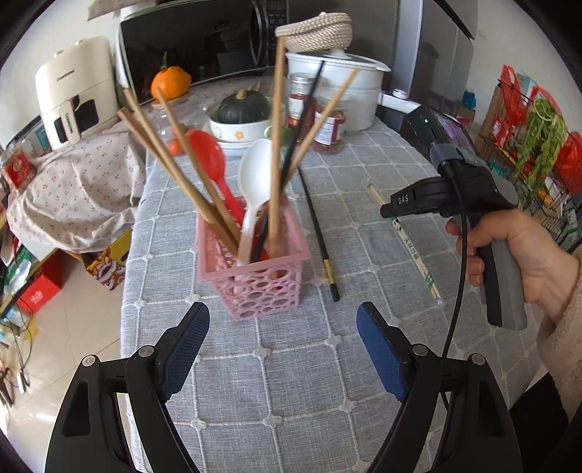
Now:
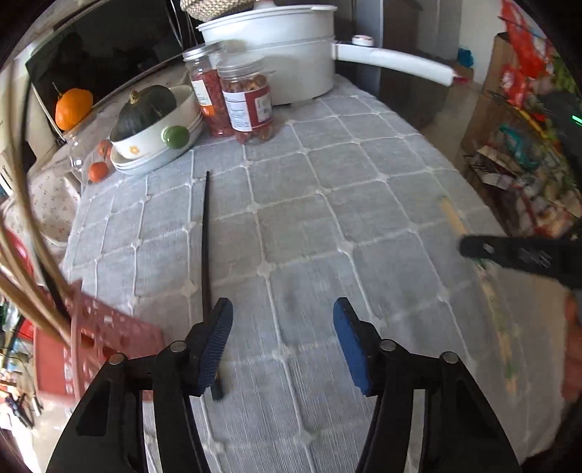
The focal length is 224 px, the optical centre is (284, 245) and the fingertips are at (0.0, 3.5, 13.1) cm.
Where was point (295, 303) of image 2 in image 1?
[375, 244]
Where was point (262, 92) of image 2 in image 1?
[343, 121]
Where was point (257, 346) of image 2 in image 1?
[357, 265]
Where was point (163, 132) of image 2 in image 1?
[267, 129]
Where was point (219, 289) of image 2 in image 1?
[327, 234]
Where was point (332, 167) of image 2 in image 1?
[380, 177]
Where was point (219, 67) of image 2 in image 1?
[317, 96]
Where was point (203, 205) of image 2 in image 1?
[302, 186]
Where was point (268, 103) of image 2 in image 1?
[343, 129]
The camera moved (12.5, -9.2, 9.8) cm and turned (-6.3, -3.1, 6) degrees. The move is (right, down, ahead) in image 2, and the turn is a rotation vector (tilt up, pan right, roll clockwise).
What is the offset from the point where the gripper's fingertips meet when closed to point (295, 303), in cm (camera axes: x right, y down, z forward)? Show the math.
Match in image 1: (375, 244)
Lens distortion: small
Corrected for the turn = (375, 244) rotated by (6.3, 3.1, -6) degrees = (388, 208)
Disparity in y = 208 − 303 = -95 px
Pixels from centre = 208 − 245 = -37 px
Depth = (focal length × move down − pixels from centre × move ahead) / disparity = (224 × (-9.2) − (-37) × 9.8) / (-95) = (-2060.8 − (-362.6)) / (-95) = -1698.2 / (-95) = 17.9 cm
Right of the camera ≈ 0.9 cm
Down from the camera ≈ 4.8 cm
Offset = (right, down, depth) − fingertips = (0.9, 4.8, 17.9) − (0.0, 3.5, 13.1) = (0.9, 1.3, 4.8) cm
Between the fingers? no
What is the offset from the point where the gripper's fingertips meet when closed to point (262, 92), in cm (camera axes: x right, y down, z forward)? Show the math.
Match in image 1: (343, 121)
Lens distortion: too large to triangulate
Depth ≈ 21.9 cm
Right of the camera ≈ -2.7 cm
Down from the camera ≈ -18.1 cm
Offset = (right, down, depth) − fingertips = (-2.7, -18.1, 21.9) − (0.0, 3.5, 13.1) = (-2.7, -21.6, 8.8) cm
Between the fingers? no
